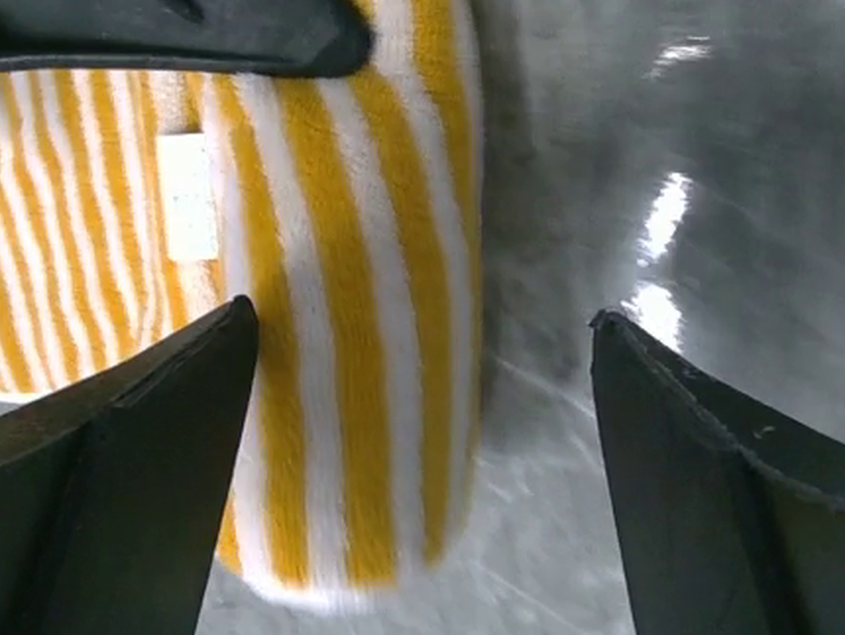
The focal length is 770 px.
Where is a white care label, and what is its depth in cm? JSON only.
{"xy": [191, 227], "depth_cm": 20.9}
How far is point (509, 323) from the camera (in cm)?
20.2
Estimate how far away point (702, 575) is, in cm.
8.3
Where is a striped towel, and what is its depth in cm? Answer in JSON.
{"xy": [16, 272], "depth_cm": 28.1}
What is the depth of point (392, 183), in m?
0.161
